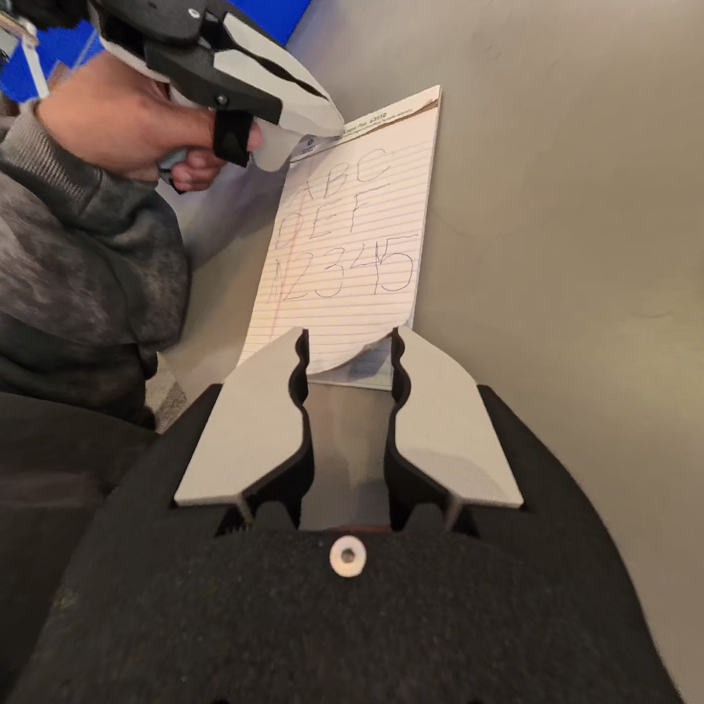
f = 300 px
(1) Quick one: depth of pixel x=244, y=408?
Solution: Pixel x=244, y=408 appears at a camera distance of 83 millimeters.
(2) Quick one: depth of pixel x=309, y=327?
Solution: Pixel x=309, y=327 appears at a camera distance of 198 millimeters.
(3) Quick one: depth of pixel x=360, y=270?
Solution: Pixel x=360, y=270 appears at a camera distance of 190 millimeters.
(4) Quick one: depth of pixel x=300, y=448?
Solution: Pixel x=300, y=448 appears at a camera distance of 72 millimeters.
